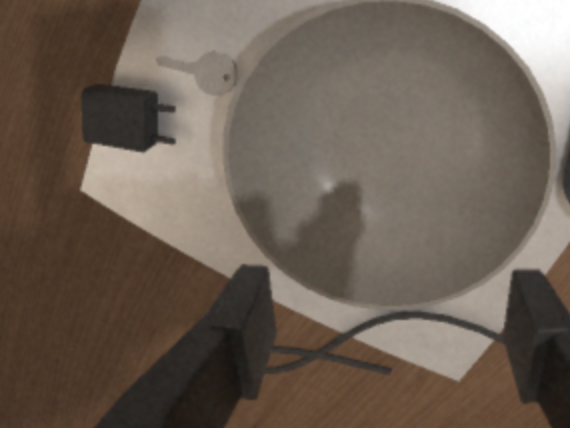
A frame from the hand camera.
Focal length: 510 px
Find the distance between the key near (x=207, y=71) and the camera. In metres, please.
0.28
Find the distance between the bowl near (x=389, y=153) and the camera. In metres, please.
0.27
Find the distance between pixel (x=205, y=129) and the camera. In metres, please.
0.30
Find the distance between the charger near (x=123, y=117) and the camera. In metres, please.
0.28
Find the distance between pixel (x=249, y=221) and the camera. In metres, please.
0.26
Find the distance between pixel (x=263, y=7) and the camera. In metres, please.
0.26
